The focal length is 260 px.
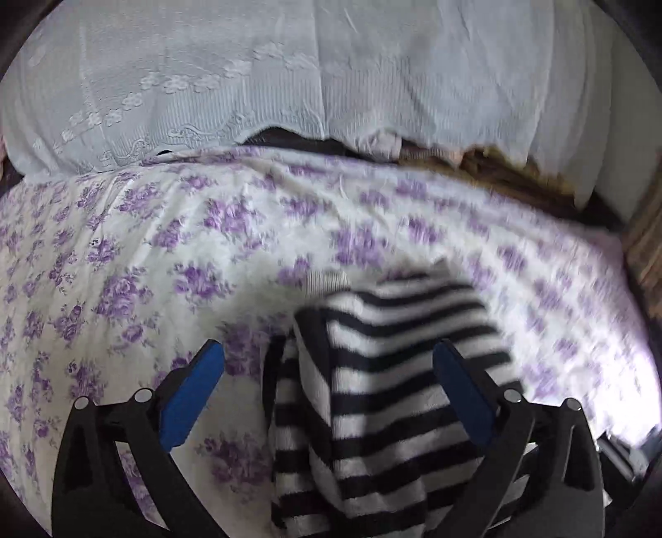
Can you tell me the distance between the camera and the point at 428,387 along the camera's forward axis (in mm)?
148

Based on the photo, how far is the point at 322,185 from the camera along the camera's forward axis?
340 millimetres

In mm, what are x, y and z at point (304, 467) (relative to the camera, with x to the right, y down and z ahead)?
(-14, 113, 116)

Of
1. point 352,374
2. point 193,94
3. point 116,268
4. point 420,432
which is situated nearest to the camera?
point 420,432

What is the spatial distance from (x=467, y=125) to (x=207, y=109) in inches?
19.61

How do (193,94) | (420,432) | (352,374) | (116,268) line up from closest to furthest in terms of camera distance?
(420,432) < (352,374) < (116,268) < (193,94)

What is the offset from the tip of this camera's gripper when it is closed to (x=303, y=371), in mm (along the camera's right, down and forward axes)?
(-15, 23, 12)

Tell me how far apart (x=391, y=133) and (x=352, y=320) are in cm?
41.1

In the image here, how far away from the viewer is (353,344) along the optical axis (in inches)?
6.65

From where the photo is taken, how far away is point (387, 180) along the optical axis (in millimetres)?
349

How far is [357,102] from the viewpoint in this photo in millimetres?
387

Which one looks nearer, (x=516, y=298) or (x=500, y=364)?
(x=500, y=364)

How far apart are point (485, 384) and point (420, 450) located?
0.081m

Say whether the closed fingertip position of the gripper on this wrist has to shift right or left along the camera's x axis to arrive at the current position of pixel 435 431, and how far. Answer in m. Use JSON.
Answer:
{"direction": "right", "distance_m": 0.067}

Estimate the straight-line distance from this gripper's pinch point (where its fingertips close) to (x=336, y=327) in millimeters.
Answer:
31

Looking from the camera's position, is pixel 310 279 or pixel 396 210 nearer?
pixel 310 279

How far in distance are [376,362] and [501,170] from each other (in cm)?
55.4

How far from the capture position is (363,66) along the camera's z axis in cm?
33.7

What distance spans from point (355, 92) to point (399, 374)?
0.447 metres

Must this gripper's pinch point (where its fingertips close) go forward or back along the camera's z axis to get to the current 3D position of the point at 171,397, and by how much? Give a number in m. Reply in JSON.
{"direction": "back", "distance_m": 0.064}

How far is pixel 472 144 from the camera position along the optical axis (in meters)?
0.415

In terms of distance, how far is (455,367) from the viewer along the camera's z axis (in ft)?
0.293

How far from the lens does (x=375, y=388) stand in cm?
16.2

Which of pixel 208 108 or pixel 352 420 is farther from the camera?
pixel 208 108

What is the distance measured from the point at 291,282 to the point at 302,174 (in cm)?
18.0

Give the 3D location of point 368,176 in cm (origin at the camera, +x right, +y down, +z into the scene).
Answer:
(5.8, -14.0, 35.0)

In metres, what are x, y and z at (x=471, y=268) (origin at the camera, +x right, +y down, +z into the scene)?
(0.188, -0.005, 0.298)
